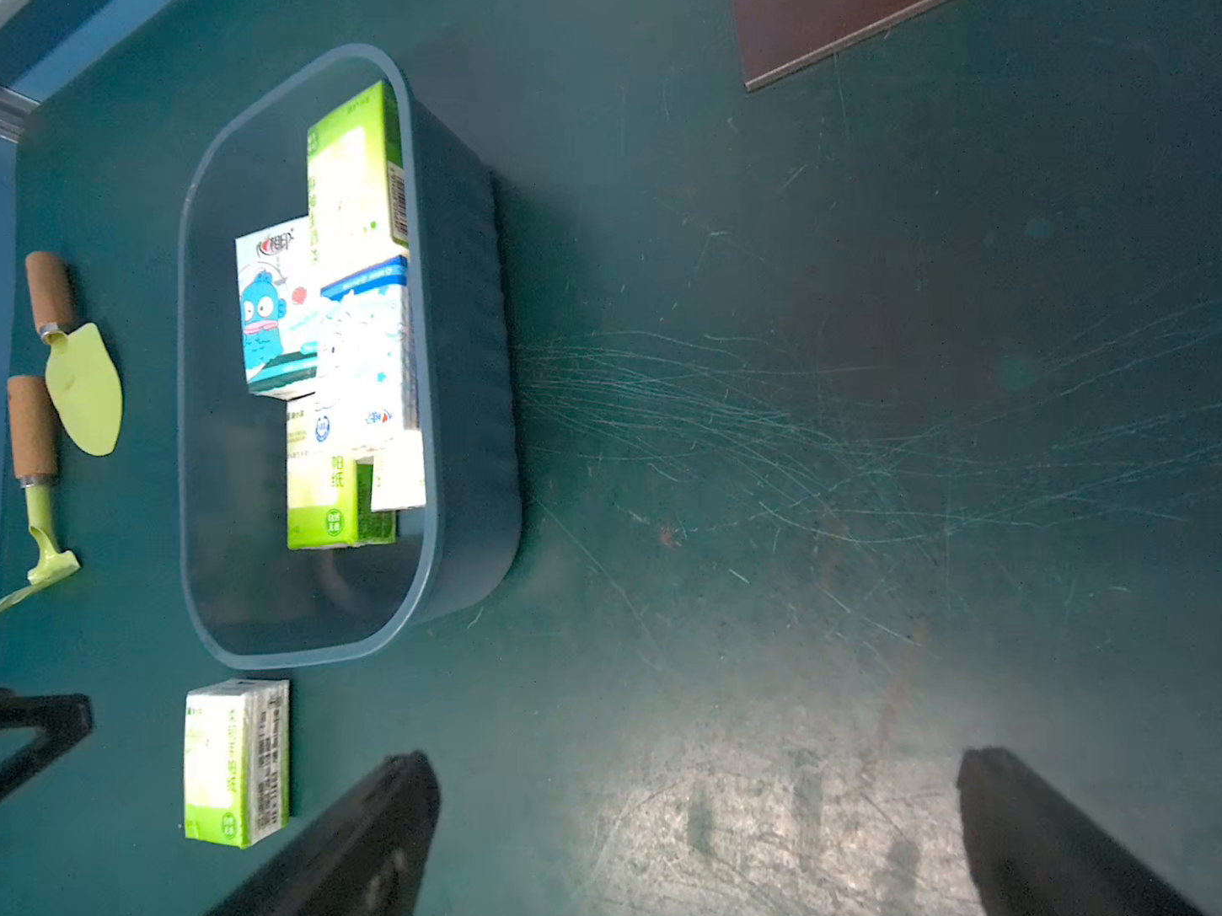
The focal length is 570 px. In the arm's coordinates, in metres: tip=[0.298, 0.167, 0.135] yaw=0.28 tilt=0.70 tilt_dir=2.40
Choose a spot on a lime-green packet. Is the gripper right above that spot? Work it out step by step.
Lime-green packet: at (238, 715)
Going straight down, the gripper lands at: (825, 662)
Error right in the image ≈ -0.307 m
Error up in the image ≈ -0.049 m
Image right, in the arm's axes = (cos(yaw), sin(yaw)) = (cos(0.28), sin(0.28)) = (0.961, 0.276)
Image up, in the arm's axes = (-sin(yaw), cos(yaw)) = (-0.276, 0.961)
Move = error right × image right + error up × image up = -0.307 × (0.961, 0.276) + (-0.049) × (-0.276, 0.961) = (-0.282, -0.132) m
New position = tip + move = (0.298, 0.167) + (-0.282, -0.132) = (0.016, 0.035) m
Length of the move = √((-0.282)² + (-0.132)²) = 0.311 m
Lined up (within 0.02 m)? 0.311 ≥ 0.02, so no
